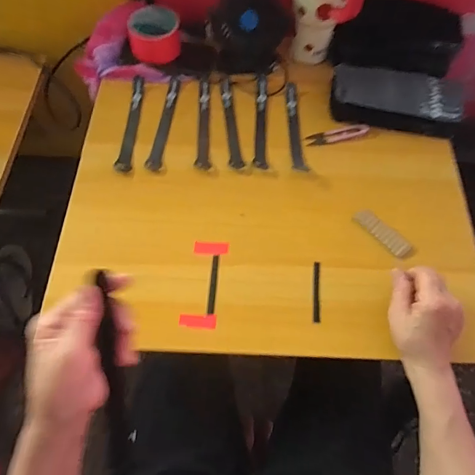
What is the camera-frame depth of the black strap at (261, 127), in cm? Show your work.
Opposite edges: (259, 73), (260, 169)
Actual span parallel to the image plane ≈ 15.9 cm
Span in pixels = √((260 - 259)² + (169 - 73)²) = 96 px
Focal length ≈ 370 px
Distance = focal length × actual span / span in pixels = 370 × 15.9 / 96 = 61.3 cm
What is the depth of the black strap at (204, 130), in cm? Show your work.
Opposite edges: (202, 78), (202, 170)
Actual span parallel to the image plane ≈ 15.2 cm
Span in pixels = 170 - 78 = 92 px
Distance = focal length × actual span / span in pixels = 370 × 15.2 / 92 = 61.1 cm
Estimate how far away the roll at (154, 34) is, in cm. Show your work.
Opposite edges: (154, 4), (154, 64)
Actual span parallel to the image plane ≈ 10.5 cm
Span in pixels = 64 - 4 = 60 px
Distance = focal length × actual span / span in pixels = 370 × 10.5 / 60 = 64.8 cm
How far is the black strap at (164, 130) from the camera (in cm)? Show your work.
Opposite edges: (179, 79), (151, 171)
Actual span parallel to the image plane ≈ 16.1 cm
Span in pixels = √((179 - 151)² + (171 - 79)²) = 96 px
Distance = focal length × actual span / span in pixels = 370 × 16.1 / 96 = 62.1 cm
